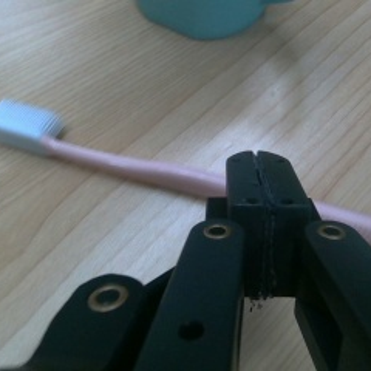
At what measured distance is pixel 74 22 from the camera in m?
0.175

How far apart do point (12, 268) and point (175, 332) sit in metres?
0.098

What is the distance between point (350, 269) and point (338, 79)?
0.415 feet

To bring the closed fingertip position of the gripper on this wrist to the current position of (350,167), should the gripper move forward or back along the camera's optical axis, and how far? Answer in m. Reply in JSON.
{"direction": "forward", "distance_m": 0.029}

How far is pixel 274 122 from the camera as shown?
14.8 centimetres

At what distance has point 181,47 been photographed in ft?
0.546

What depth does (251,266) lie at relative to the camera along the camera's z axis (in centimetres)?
8.0

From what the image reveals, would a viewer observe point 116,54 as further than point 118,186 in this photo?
Yes

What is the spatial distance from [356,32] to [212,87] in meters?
0.087

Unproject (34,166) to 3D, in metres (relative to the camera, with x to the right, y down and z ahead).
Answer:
(-0.059, -0.008, 0.144)

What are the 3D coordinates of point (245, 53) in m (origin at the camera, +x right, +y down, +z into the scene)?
(0.030, -0.066, 0.164)

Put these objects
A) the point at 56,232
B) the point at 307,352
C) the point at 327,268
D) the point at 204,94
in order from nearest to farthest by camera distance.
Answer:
the point at 327,268
the point at 307,352
the point at 56,232
the point at 204,94

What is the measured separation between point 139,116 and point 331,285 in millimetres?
115

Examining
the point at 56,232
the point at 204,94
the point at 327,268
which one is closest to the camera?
the point at 327,268

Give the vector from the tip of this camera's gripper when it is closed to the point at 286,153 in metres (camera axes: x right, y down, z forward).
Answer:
(0.018, -0.016, 0.033)

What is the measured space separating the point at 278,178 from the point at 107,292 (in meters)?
0.052

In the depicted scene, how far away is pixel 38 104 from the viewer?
0.156m

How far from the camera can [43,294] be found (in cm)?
12.4

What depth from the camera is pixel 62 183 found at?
141 mm

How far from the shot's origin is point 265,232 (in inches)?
3.09

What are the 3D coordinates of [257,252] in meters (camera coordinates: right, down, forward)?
(0.018, 0.016, 0.080)

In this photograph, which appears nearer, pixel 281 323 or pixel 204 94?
pixel 281 323

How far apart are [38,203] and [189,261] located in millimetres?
92

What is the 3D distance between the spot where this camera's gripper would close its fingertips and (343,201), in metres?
0.046

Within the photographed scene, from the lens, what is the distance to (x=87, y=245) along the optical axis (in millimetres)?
130

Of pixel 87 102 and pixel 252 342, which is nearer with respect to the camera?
pixel 252 342

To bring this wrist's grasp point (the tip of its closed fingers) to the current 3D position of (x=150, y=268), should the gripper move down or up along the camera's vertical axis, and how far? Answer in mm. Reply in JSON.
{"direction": "down", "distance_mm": 28}
